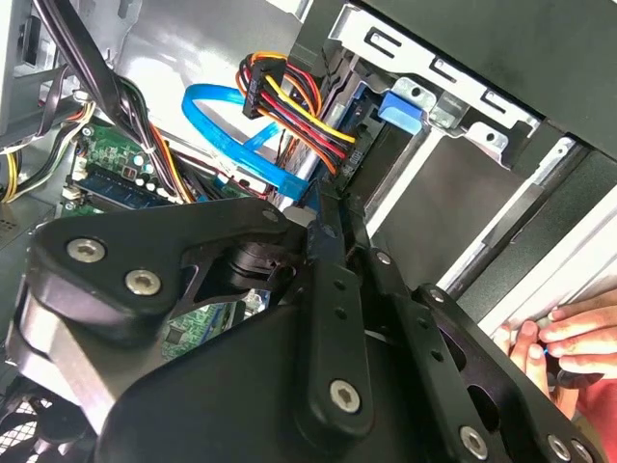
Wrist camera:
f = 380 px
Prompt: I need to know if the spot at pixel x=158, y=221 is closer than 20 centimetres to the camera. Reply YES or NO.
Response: YES

